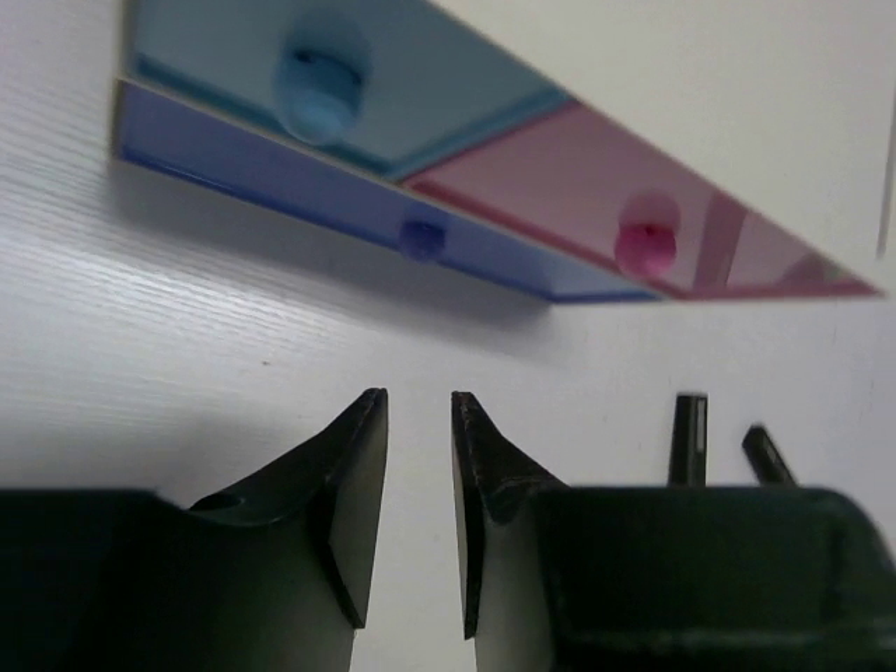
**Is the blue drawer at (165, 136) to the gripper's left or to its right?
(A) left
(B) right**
(A) left

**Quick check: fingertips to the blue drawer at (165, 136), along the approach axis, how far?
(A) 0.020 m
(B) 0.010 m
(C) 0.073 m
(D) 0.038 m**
(C) 0.073 m

